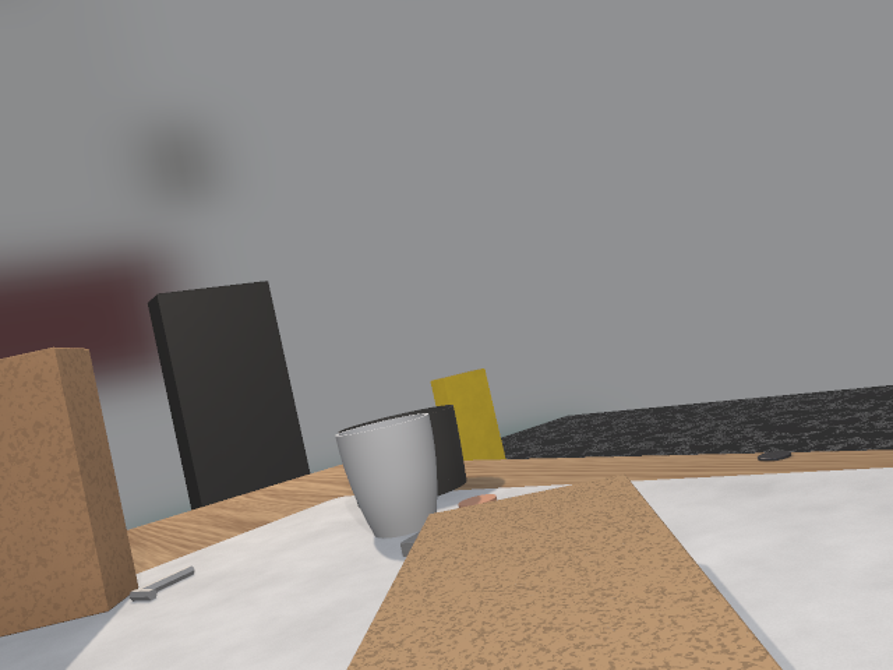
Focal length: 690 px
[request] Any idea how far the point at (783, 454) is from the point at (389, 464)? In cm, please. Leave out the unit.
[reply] 27.5
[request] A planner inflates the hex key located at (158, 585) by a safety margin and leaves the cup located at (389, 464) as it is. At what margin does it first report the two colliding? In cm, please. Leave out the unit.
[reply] 13.7
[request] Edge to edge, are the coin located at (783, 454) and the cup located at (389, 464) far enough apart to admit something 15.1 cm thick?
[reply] Yes
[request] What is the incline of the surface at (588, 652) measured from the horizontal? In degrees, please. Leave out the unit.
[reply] 0
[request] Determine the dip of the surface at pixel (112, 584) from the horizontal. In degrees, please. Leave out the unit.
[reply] 90
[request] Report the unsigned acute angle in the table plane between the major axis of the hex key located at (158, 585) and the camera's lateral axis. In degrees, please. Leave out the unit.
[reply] 61
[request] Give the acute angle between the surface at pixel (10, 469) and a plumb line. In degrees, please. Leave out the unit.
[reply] 0
